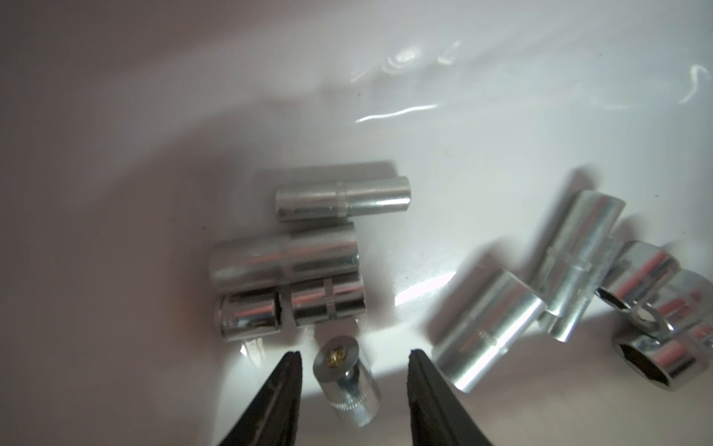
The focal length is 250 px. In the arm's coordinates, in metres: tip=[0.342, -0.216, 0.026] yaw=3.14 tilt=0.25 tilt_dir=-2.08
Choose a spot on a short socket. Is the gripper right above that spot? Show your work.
Short socket: pixel (342, 374)
Where the gripper would land: (354, 362)
Error right in the picture ≈ -0.004 m
Error up in the picture ≈ -0.002 m
Picture right, in the arm's axes = (cos(yaw), sin(yaw)) = (cos(3.14), sin(3.14)) = (-1.000, 0.002)
Picture up, in the arm's axes = (-sin(yaw), cos(yaw)) = (-0.002, -1.000)
Move = error right × picture right + error up × picture up = -0.004 × (-1.000, 0.002) + (-0.002) × (-0.002, -1.000) = (0.004, 0.002) m
New position = tip + move = (0.342, -0.216) + (0.004, 0.002) = (0.346, -0.214) m
Distance to move = √(0.004² + 0.002²) = 0.004 m
Lined up (within 0.02 m)? 0.004 < 0.02, so yes
